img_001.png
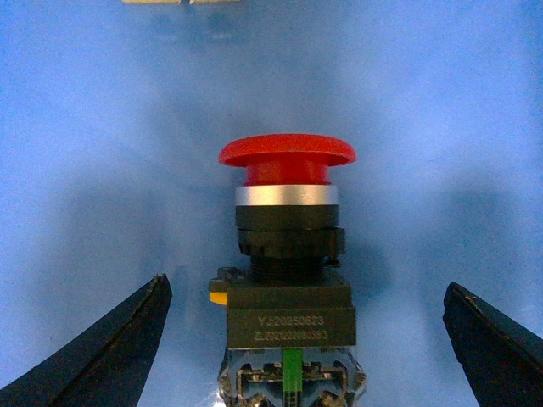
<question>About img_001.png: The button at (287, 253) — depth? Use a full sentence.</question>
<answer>From the lens, the button at (287, 253) is about 9.0 cm away.</answer>
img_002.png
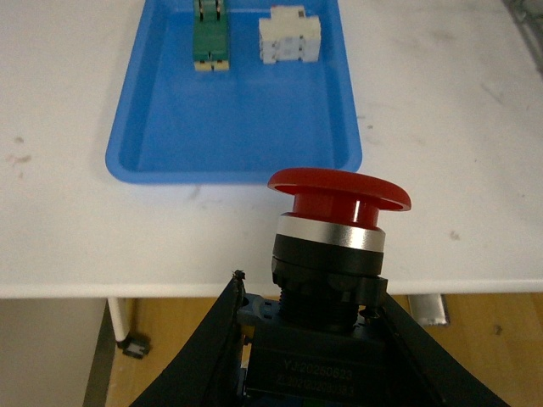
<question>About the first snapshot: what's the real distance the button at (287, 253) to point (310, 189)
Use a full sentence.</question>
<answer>Going straight from the button at (287, 253) to point (310, 189) covers 1.8 cm.</answer>
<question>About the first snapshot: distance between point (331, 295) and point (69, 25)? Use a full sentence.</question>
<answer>The actual distance between point (331, 295) and point (69, 25) is close to 13.3 cm.</answer>
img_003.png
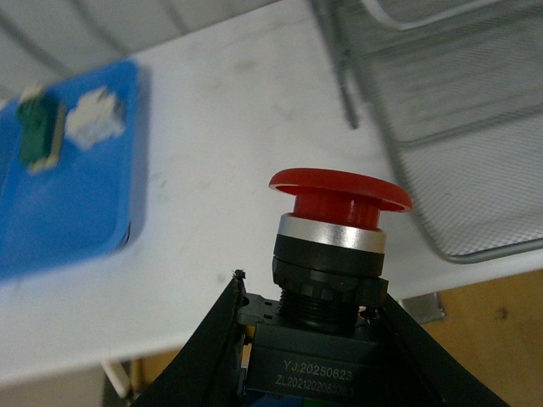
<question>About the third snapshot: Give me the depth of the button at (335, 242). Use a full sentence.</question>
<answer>The button at (335, 242) appears at a camera distance of 7.7 cm.</answer>
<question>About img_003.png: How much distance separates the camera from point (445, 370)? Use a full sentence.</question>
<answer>Point (445, 370) sits 6.6 cm from the camera.</answer>
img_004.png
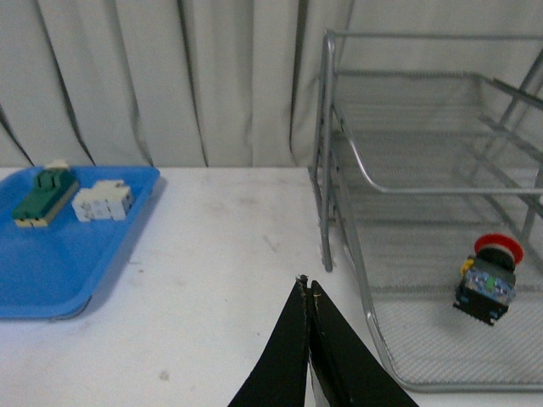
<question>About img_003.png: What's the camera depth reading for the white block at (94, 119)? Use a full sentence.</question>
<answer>Seen from the camera, the white block at (94, 119) lies at a depth of 45.1 cm.</answer>
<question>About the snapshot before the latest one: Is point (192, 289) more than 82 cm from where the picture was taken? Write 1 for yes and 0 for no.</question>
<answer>0</answer>
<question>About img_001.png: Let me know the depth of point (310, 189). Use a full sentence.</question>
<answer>The distance between the camera and point (310, 189) comes out to 9.2 cm.</answer>
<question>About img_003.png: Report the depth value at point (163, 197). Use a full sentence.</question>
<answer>The depth of point (163, 197) is 39.9 cm.</answer>
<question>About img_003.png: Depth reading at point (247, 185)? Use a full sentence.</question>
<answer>The distance between the lens and point (247, 185) is 37.6 cm.</answer>
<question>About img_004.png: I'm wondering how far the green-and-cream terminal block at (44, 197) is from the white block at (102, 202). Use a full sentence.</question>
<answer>The distance from the white block at (102, 202) to the green-and-cream terminal block at (44, 197) is 11.4 cm.</answer>
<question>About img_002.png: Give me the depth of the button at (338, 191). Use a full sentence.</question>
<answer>The distance between the camera and the button at (338, 191) comes out to 7.8 cm.</answer>
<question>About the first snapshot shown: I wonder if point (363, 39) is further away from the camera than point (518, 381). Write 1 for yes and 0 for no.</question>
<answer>1</answer>
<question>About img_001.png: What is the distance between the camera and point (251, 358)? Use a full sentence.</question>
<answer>Measured from the camera, point (251, 358) is 8.8 cm away.</answer>
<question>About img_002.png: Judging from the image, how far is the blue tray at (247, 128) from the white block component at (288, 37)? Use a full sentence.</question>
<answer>The segment joining the blue tray at (247, 128) and the white block component at (288, 37) has a length of 12.2 cm.</answer>
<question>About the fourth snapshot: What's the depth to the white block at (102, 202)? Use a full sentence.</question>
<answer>The camera is separated from the white block at (102, 202) by 49.0 cm.</answer>
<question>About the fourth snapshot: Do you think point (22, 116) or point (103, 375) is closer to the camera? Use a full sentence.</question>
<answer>Between point (22, 116) and point (103, 375), the one more in the foreground is point (103, 375).</answer>
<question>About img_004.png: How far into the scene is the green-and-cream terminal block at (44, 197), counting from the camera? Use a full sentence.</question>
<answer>Along the camera's viewing axis, the green-and-cream terminal block at (44, 197) is 52.5 cm out.</answer>
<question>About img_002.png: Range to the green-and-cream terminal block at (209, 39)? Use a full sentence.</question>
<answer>Measured from the camera, the green-and-cream terminal block at (209, 39) is 40.2 cm away.</answer>
